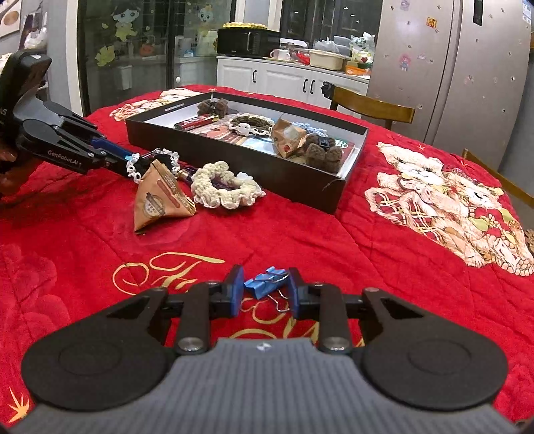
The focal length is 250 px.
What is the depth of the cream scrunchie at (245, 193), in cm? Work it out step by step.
Real size ~ 6.5 cm
Edges: (192, 184), (259, 186)
Apparent size = sqrt((259 - 192)**2 + (186 - 184)**2) = 67 px
Distance = focal length * real size / apparent size = 250 * 6.5 / 67 = 24.3 cm
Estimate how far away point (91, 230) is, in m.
0.19
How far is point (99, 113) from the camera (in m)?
0.47
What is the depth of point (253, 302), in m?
0.15
